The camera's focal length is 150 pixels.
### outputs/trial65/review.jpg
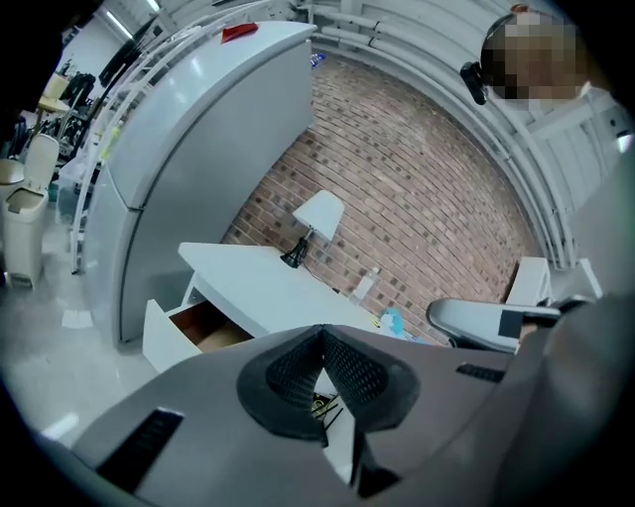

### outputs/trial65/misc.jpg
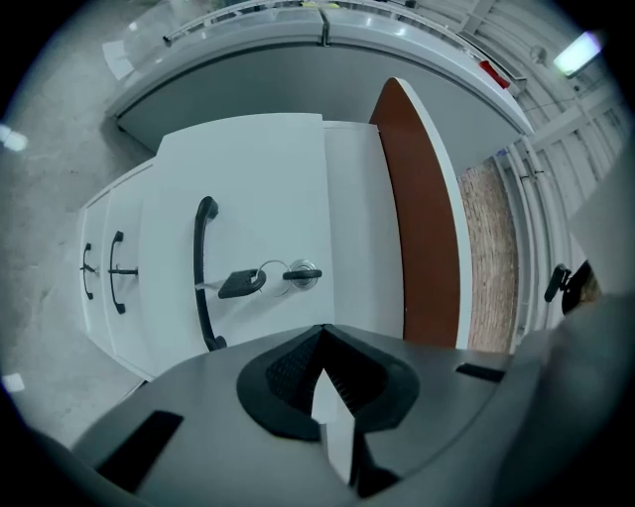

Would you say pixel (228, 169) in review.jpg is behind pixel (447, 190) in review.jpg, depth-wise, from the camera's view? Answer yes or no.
no
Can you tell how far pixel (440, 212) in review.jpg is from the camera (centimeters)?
79.4 cm
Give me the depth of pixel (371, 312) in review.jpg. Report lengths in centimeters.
81.0 cm
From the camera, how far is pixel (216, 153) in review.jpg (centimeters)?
40.0 cm
